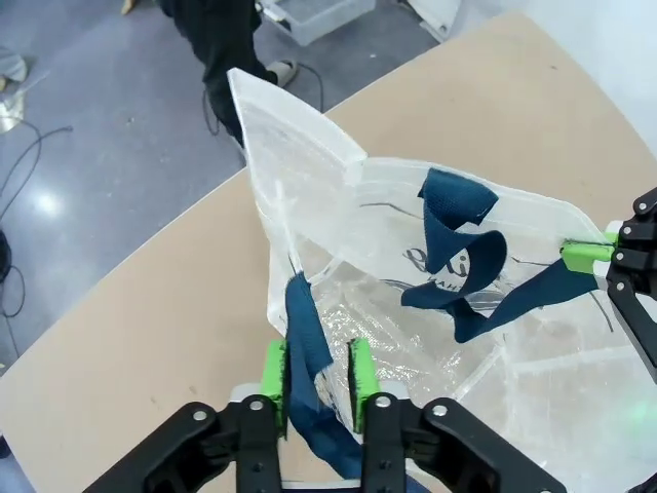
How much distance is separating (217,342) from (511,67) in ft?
1.984

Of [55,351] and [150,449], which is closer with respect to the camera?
[150,449]

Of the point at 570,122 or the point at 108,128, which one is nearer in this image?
the point at 570,122

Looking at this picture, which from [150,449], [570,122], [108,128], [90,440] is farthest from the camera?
[108,128]

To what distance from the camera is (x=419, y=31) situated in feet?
5.096

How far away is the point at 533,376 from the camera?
15.41 inches

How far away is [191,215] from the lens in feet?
1.479

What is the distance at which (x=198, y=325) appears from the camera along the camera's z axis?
421 millimetres

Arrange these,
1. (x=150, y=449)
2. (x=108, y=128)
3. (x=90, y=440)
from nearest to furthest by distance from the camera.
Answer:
(x=150, y=449) → (x=90, y=440) → (x=108, y=128)

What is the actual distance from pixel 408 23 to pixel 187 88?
1109mm

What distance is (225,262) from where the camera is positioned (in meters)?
0.437

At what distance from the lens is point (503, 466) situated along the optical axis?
0.073 m

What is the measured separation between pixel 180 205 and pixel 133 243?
0.244 m

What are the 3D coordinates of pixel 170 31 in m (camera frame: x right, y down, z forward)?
(-0.776, -1.158, 1.590)

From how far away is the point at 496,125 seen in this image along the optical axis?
47.5 cm

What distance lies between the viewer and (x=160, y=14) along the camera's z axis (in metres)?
1.624

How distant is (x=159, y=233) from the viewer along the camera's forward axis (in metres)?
0.445

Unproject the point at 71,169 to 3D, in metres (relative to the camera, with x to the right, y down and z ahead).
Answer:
(-1.160, -0.392, 1.439)

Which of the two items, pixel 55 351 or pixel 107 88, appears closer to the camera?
pixel 55 351

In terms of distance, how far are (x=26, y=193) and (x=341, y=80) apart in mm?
1616

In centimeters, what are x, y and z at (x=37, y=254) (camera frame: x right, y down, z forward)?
(-129.5, 0.1, 136.3)

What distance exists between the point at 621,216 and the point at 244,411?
60.2 centimetres

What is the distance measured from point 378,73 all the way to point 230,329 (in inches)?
56.50
